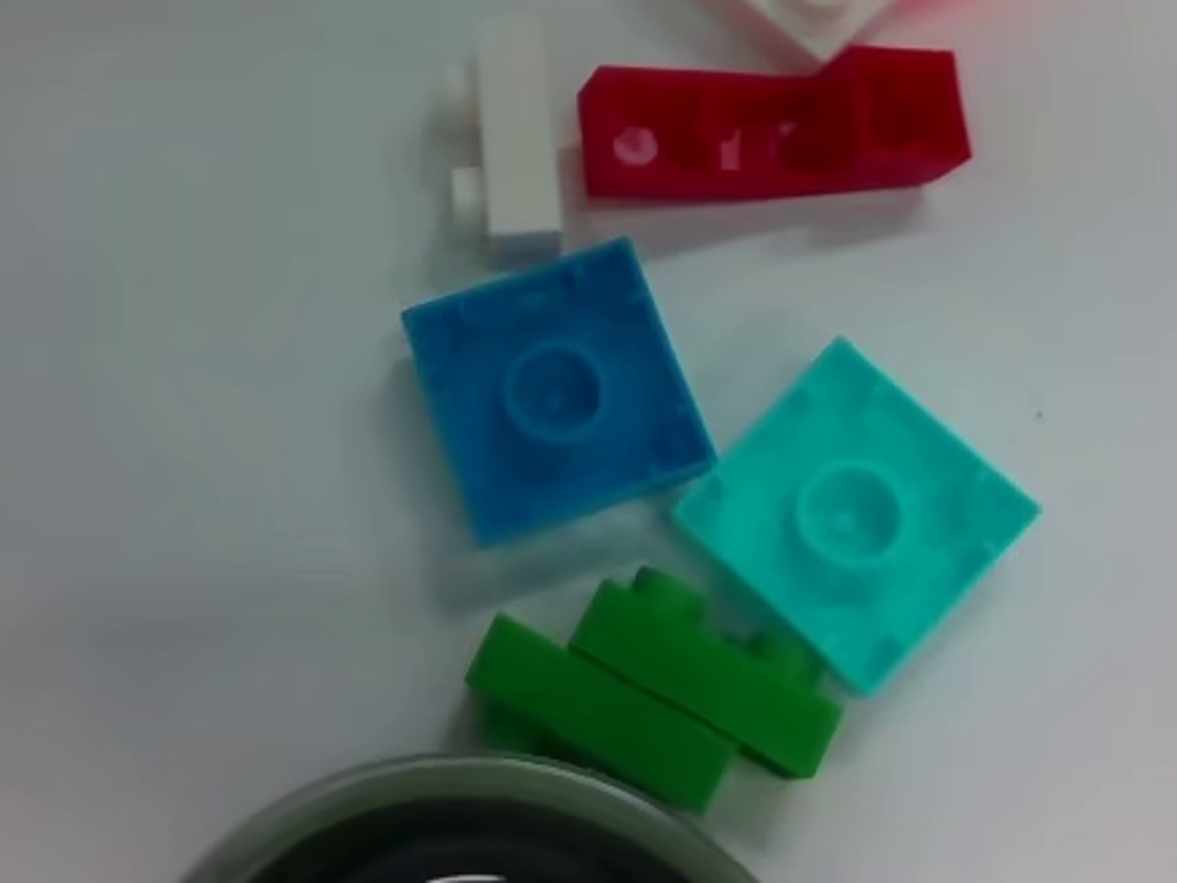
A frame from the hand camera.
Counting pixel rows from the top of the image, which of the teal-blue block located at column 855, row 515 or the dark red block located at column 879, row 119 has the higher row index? The teal-blue block
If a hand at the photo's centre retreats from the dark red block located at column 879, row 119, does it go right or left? Left
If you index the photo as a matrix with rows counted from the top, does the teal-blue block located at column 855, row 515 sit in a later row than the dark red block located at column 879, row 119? Yes
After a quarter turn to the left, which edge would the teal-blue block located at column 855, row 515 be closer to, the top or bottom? Top
